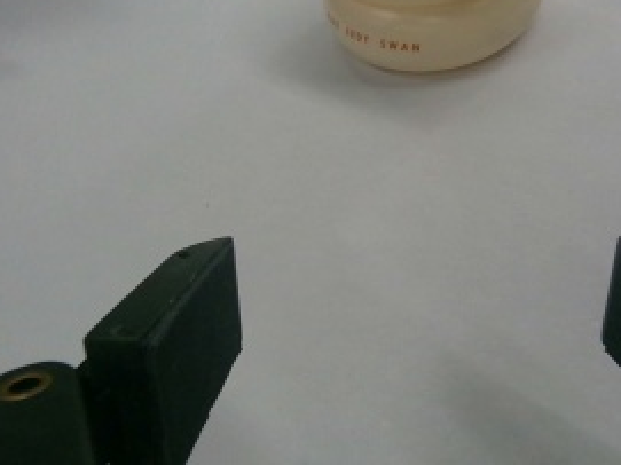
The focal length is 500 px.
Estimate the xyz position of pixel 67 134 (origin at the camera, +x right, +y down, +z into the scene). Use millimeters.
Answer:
(-119, -49, 265)

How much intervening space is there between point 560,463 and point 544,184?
96mm

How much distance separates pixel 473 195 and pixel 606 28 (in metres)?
0.11

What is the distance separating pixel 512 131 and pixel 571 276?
6.8cm

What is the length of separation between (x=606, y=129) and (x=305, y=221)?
0.397ft

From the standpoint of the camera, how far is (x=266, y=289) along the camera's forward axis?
178 millimetres

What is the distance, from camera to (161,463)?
0.07 metres

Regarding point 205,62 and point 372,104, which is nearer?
point 372,104

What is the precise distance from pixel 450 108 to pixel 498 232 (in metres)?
0.07

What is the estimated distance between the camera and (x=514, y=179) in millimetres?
177

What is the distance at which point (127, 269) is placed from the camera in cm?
20.0

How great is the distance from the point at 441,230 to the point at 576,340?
0.189 feet

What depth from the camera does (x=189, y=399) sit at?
0.259 feet

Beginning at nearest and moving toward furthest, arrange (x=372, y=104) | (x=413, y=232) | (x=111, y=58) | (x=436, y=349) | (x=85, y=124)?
(x=436, y=349), (x=413, y=232), (x=372, y=104), (x=85, y=124), (x=111, y=58)

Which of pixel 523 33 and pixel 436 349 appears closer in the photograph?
pixel 436 349

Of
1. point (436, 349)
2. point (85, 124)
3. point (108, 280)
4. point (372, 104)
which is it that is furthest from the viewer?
point (85, 124)

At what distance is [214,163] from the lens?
224 mm

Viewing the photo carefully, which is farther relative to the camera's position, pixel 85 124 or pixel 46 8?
pixel 46 8

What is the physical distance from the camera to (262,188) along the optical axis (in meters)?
0.21

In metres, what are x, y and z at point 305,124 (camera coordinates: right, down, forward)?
(-0.001, -0.048, 0.224)

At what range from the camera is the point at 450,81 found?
0.22 m

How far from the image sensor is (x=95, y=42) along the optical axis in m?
0.32

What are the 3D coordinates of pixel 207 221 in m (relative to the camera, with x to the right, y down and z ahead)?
(-0.040, -0.004, 0.204)
